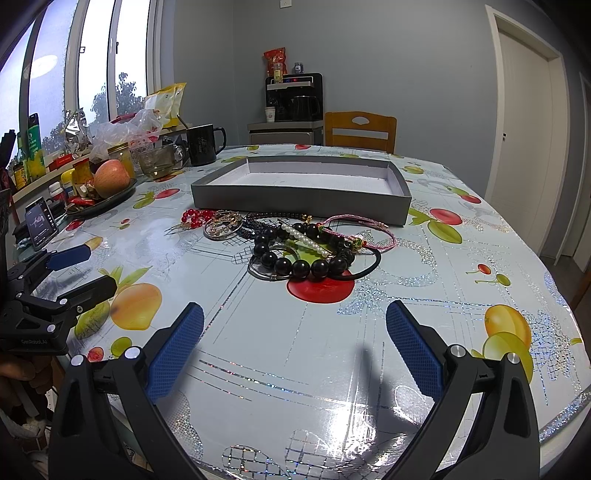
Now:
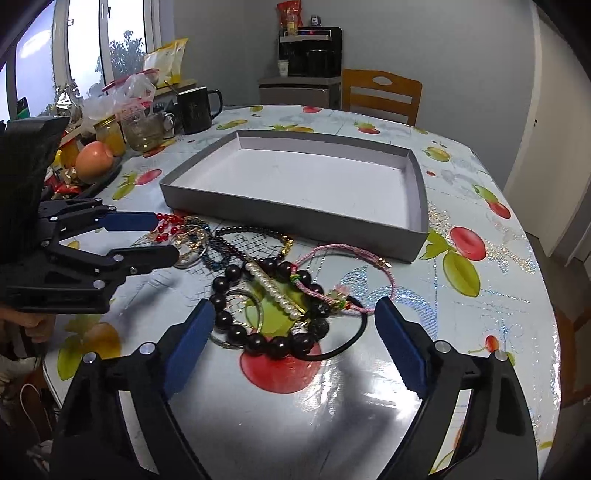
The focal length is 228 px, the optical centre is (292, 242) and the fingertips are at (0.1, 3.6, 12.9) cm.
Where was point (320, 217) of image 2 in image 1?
[328, 196]
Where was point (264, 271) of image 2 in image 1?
[296, 229]
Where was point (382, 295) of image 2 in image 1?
[387, 243]
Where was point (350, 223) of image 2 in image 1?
[351, 197]
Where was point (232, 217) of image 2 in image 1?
[256, 209]
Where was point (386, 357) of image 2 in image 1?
[403, 276]
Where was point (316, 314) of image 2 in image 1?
[343, 249]
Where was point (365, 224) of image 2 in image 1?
[363, 196]
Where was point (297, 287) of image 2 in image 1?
[325, 234]
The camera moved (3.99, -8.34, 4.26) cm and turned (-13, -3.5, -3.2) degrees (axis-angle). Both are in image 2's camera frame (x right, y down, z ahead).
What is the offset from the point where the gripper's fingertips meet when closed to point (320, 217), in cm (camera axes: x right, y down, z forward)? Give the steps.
Same point in image 1: (328, 196)
Lens distortion: small
Without the rotation = (328, 196) rotated by (13, 3.5, 3.2) degrees = (350, 140)
Parallax in y = 140 - 217 = -77 px
Pixels from centre = 140 - 242 = -102 px
Depth = (focal length · move down - pixels from centre · move ahead) / parallax = (228 · (-8.34) - (-102) · 4.26) / (-77) = (-1901.52 - (-434.52)) / (-77) = -1467 / (-77) = 19.1 cm
Right of the camera = (x - centre x) · depth / focal length = (320 - 292) · 19.1 / 228 = 2.3 cm
Down from the camera = (y - centre y) · depth / focal length = (217 - 242) · 19.1 / 228 = -2.1 cm
From the fingertips = (right, down, depth) - fingertips = (2.3, -2.1, 19.1) - (0.1, 3.6, 12.9) = (2.2, -5.7, 6.2) cm
Is that point where the fingertips would close? no
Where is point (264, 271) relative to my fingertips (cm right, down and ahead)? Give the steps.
Same point in image 1: (296, 229)
Lens distortion: small
Without the rotation = (296, 229) rotated by (13, 3.5, 3.2) degrees = (313, 176)
Parallax in y = 176 - 271 = -95 px
Pixels from centre = 176 - 242 = -66 px
Depth = (focal length · move down - pixels from centre · move ahead) / parallax = (228 · (-8.34) - (-66) · 4.26) / (-95) = (-1901.52 - (-281.16)) / (-95) = -1620.36 / (-95) = 17.1 cm
Right of the camera = (x - centre x) · depth / focal length = (264 - 292) · 17.1 / 228 = -2.1 cm
Down from the camera = (y - centre y) · depth / focal length = (271 - 242) · 17.1 / 228 = 2.2 cm
From the fingertips = (right, down, depth) - fingertips = (-2.1, 2.2, 17.1) - (0.1, 3.6, 12.9) = (-2.2, -1.4, 4.2) cm
Is that point where the fingertips would close? no
